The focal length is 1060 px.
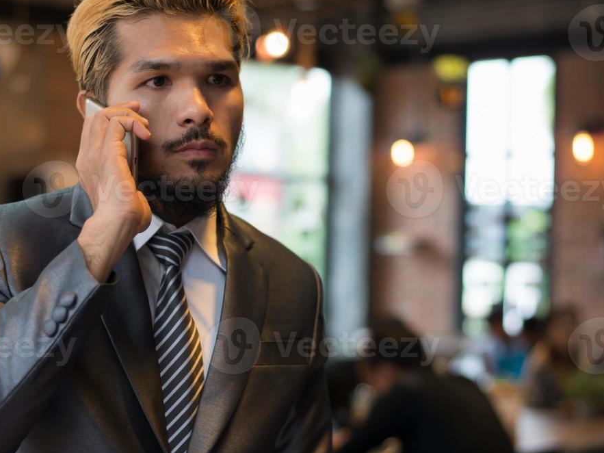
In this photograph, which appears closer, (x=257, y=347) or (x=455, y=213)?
(x=257, y=347)

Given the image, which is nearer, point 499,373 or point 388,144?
point 499,373

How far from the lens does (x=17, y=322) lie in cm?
120

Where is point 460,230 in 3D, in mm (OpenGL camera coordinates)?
(1524, -36, -10177)

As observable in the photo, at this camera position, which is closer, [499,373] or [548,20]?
[499,373]

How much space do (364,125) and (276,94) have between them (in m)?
1.00

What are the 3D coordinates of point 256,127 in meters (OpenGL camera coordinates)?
(-0.44, 0.97, -10.37)

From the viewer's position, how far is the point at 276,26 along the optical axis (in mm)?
6554

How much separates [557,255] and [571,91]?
146 cm

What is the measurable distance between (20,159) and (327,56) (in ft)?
12.0

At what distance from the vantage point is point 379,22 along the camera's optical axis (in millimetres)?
10630

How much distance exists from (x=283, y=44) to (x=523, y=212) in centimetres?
437

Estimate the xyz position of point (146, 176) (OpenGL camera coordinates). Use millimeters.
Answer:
(-201, 65, -1361)

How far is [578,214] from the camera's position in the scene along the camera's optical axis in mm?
9358

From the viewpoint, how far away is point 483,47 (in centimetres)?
1004

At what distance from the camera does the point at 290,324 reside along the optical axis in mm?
1535

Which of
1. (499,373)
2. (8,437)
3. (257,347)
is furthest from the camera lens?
(499,373)

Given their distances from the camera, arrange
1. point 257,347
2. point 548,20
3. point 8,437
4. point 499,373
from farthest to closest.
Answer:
point 548,20, point 499,373, point 257,347, point 8,437

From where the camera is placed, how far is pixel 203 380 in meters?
1.40

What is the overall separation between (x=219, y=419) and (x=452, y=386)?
10.0 feet

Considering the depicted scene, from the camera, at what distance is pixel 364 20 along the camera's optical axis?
1050cm

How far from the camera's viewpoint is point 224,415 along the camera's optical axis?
53.9 inches

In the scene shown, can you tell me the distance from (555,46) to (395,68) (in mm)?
1766
